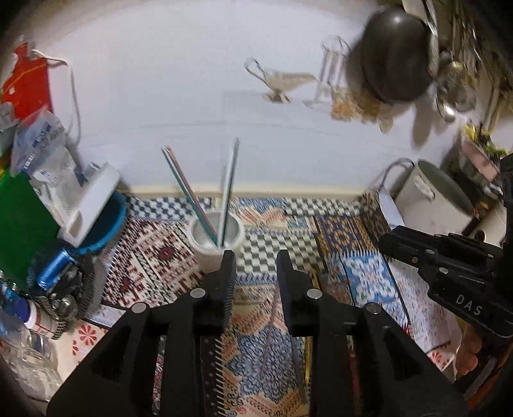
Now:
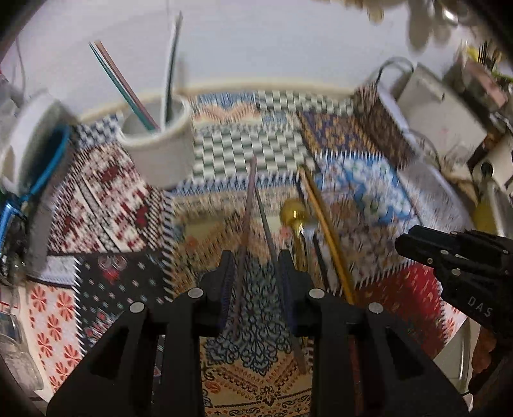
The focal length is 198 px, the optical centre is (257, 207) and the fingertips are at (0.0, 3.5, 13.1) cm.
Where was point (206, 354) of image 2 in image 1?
[240, 388]
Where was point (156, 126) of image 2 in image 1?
[216, 235]
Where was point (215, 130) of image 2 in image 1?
[252, 232]
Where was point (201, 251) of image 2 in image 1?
[243, 323]
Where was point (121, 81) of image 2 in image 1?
[186, 186]
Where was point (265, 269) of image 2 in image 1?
[284, 337]
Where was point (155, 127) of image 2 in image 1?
[215, 236]
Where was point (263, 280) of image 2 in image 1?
[282, 344]
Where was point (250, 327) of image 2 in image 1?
[271, 372]
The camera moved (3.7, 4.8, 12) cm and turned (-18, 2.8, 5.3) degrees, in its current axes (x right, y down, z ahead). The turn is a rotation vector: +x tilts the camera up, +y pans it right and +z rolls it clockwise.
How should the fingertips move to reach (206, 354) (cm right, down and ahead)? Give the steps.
Match in image 1: (240, 388)
Lens distortion: too large to triangulate
Depth ≈ 15.4 cm
Right of the camera ≈ -5.2 cm
Down from the camera ≈ 15.0 cm
Offset = (right, down, depth) − fingertips = (-5.2, 15.0, 15.4) − (0.0, 3.5, 13.1) = (-5.2, 11.5, 2.3) cm
Is that point where the fingertips would close? no
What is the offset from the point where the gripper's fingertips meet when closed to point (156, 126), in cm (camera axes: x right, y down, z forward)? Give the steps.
Match in image 1: (216, 235)
Lens distortion: too large to triangulate
Depth ≈ 20.8 cm
Right of the camera ≈ -12.5 cm
Down from the camera ≈ -10.0 cm
Offset = (right, down, depth) − fingertips = (-12.5, -10.0, 20.8) − (0.0, 3.5, 13.1) = (-12.5, -13.5, 7.7) cm
Is that point where the fingertips would close? no
